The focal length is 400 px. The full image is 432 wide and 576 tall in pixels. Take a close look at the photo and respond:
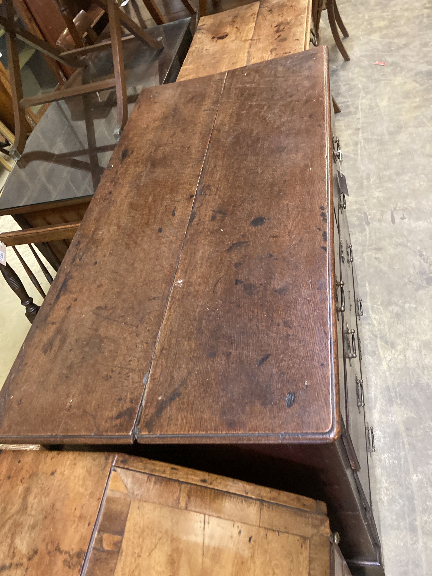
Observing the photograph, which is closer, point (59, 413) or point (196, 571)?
point (196, 571)

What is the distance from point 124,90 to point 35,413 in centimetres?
148

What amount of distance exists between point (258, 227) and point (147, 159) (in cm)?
54

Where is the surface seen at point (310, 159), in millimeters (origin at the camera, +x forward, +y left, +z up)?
(1051, -250, 340)

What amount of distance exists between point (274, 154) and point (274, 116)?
19 cm

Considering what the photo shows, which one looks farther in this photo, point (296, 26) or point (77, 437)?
point (296, 26)

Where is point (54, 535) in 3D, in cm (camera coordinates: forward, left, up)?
(71, 29, -44)

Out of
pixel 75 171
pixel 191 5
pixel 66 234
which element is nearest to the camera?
pixel 66 234

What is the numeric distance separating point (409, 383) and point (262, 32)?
165 cm

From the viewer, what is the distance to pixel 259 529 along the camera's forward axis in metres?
0.75

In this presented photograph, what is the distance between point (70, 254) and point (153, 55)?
1770mm

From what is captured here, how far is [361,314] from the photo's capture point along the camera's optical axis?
1.70 meters

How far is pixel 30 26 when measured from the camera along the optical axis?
11.7ft

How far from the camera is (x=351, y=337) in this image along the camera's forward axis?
1173mm

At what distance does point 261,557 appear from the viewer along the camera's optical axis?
73cm

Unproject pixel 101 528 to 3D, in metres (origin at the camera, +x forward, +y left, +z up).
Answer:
(0.69, 0.20, -0.42)

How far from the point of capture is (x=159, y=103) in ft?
4.92

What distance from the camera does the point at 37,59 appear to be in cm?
399

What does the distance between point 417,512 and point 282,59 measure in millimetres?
1616

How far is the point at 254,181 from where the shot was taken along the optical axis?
1.07 metres

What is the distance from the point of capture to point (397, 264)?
193cm

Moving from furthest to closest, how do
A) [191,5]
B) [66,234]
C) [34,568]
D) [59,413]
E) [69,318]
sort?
1. [191,5]
2. [66,234]
3. [69,318]
4. [59,413]
5. [34,568]

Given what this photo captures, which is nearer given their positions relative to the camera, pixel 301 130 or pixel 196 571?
pixel 196 571
